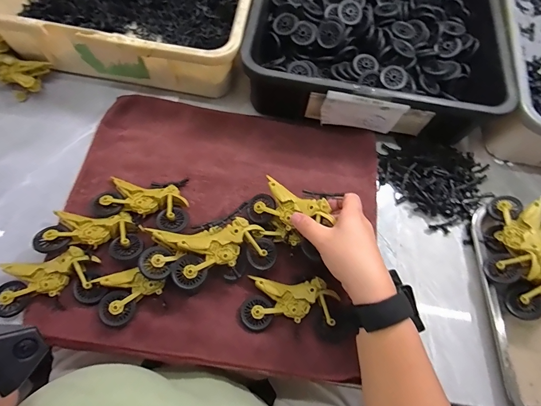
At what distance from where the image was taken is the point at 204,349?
0.360m

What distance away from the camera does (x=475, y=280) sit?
0.417m

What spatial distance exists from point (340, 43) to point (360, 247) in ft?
1.076

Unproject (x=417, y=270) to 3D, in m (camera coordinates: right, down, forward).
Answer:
(0.191, 0.088, 0.424)

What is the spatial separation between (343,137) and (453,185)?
0.541 feet

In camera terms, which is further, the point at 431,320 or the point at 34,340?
the point at 431,320

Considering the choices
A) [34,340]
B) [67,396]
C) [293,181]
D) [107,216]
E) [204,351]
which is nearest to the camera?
[34,340]

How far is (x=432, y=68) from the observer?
50.0 centimetres

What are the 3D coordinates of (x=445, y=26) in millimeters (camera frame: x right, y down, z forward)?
(275, -276, 511)

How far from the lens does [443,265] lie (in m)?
0.429

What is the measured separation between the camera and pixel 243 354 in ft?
1.177

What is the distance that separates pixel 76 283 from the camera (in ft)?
1.216

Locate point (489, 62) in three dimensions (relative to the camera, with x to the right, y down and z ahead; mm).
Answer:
(342, -220, 510)

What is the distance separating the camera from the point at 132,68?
1.573 feet

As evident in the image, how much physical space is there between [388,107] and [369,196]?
117 mm

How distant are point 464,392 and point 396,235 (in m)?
0.192

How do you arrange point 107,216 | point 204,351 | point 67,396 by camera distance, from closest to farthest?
point 67,396
point 204,351
point 107,216

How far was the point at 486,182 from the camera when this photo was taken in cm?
47.3

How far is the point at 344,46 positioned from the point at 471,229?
1.044 ft

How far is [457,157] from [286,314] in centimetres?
32.8

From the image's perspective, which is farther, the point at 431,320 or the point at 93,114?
the point at 93,114

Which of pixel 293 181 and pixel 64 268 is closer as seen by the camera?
pixel 64 268

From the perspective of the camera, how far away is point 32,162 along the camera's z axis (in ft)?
1.452
